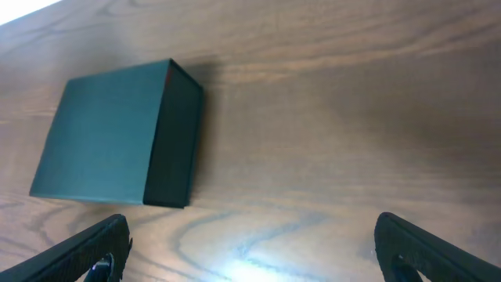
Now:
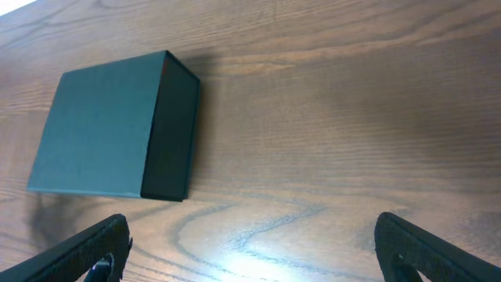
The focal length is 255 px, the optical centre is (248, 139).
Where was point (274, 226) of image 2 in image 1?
[275, 234]
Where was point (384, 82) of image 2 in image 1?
[386, 92]
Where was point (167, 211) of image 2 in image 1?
[168, 218]
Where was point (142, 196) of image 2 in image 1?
[144, 203]
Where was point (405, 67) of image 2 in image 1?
[406, 77]
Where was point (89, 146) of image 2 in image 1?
[93, 153]
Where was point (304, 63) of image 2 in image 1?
[306, 72]
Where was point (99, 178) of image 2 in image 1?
[102, 184]
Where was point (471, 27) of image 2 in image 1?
[471, 39]
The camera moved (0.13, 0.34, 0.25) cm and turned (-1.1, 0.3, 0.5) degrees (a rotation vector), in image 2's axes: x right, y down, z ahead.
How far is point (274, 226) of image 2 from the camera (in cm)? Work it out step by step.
Match in image 1: (275, 234)
Lens distortion: small
Corrected for the turn = (275, 234) rotated by (1.1, -0.3, -0.5) degrees = (274, 228)
Parallax in y = 228 − 226 = 2 px, too small to triangulate
Depth by eye ≈ 29.0 cm
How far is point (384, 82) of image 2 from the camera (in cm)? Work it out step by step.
Match in image 1: (386, 92)
Lens distortion: small
Corrected for the turn = (386, 92) rotated by (1.1, -0.3, -0.5) degrees = (384, 86)
Parallax in y = 86 − 82 = 4 px, too small to triangulate
Depth by eye ≈ 28.6 cm
